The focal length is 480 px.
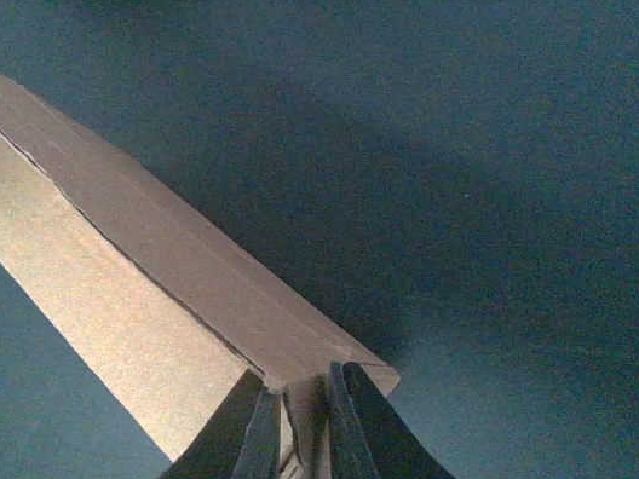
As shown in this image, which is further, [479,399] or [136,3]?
[136,3]

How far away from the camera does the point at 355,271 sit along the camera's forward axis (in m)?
0.236

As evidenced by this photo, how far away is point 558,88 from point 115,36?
0.843 feet

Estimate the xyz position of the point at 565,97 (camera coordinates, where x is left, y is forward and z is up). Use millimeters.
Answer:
(-119, 233, 69)

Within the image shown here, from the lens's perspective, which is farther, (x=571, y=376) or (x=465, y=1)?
(x=465, y=1)

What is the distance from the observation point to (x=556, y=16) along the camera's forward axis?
0.790 feet

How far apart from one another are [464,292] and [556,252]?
0.045m

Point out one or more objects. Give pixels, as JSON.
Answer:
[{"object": "paper box", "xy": [150, 257]}]

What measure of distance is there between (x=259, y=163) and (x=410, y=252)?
0.303 ft

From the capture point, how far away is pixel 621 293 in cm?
21.5

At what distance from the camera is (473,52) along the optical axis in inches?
9.63

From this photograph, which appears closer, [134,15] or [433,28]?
[433,28]

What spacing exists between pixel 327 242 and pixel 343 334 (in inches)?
1.81

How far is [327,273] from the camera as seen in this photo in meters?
0.238

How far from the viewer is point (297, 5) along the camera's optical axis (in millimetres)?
268

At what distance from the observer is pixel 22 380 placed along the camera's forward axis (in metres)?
0.256

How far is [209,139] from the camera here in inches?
10.31

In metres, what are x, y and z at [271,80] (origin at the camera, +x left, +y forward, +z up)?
(0.027, 0.262, 0.089)
